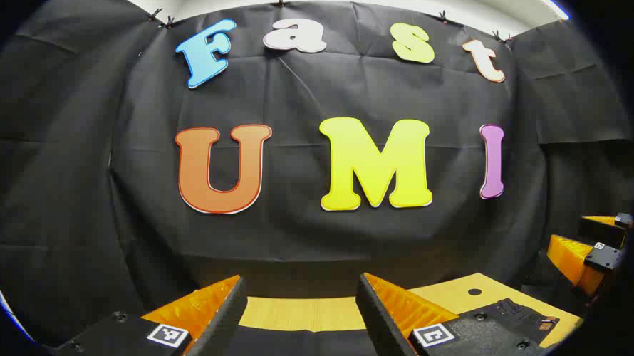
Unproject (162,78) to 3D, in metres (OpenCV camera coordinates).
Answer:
(-0.536, -0.407, 0.593)

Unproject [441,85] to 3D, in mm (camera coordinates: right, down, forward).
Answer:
(436, -371, 651)

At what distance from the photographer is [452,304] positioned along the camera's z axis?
1.608 ft

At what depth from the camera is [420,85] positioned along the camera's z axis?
2.101 ft

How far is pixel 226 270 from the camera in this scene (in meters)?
0.571

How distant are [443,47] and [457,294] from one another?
1.031m

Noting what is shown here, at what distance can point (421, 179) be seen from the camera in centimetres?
60.4

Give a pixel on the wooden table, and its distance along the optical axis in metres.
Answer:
[293,315], 0.495 metres

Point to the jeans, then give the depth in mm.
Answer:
(300, 349), 334 mm

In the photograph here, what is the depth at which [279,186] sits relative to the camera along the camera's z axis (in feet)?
1.932

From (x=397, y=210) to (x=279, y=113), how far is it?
44.6 centimetres

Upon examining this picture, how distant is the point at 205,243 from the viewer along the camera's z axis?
0.562 meters

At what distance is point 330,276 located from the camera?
587mm

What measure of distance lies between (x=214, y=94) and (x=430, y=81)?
2.322ft

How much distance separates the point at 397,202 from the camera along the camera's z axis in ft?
1.948

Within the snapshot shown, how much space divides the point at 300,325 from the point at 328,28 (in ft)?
3.366
